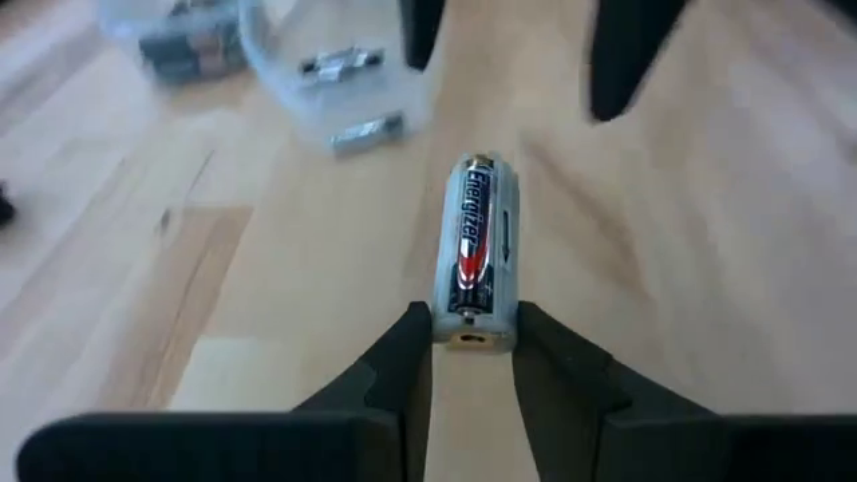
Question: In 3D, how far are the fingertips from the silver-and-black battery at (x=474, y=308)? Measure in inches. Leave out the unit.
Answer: 0.5

